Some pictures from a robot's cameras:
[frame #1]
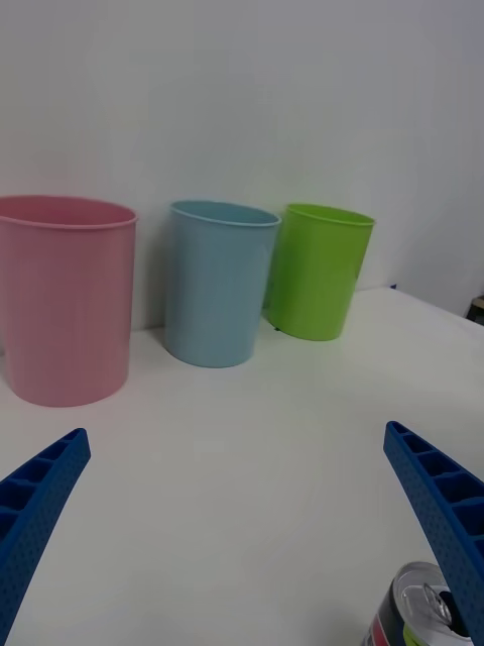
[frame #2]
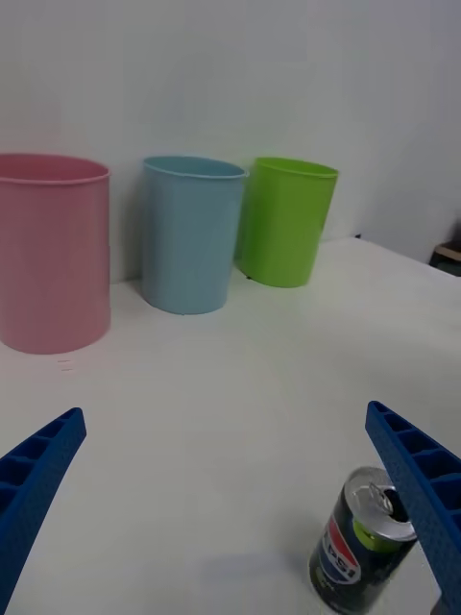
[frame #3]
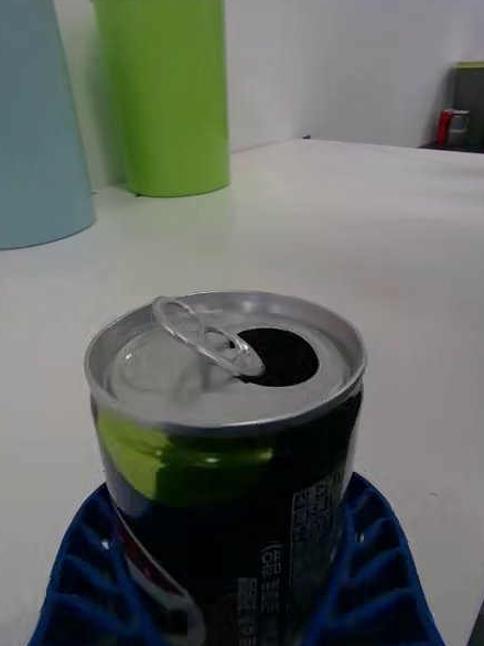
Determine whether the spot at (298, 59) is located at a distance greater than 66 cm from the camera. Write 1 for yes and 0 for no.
1

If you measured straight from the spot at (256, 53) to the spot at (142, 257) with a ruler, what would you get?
57.8 cm

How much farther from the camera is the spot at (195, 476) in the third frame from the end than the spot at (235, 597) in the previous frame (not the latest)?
13.6 cm

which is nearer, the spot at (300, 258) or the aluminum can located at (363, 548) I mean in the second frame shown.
the aluminum can located at (363, 548)

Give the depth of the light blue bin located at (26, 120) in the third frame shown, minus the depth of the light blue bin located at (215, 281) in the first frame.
-15.1 cm

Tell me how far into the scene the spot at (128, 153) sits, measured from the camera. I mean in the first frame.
55.2 cm

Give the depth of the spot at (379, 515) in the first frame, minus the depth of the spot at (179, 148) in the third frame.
-15.4 cm

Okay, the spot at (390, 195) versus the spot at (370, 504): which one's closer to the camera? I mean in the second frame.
the spot at (370, 504)

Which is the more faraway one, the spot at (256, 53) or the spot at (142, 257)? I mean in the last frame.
the spot at (256, 53)

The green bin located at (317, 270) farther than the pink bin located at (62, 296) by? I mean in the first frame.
26.5 cm

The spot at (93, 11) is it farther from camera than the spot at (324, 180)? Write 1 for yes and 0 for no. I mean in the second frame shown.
0

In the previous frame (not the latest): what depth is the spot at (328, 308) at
70.3 cm

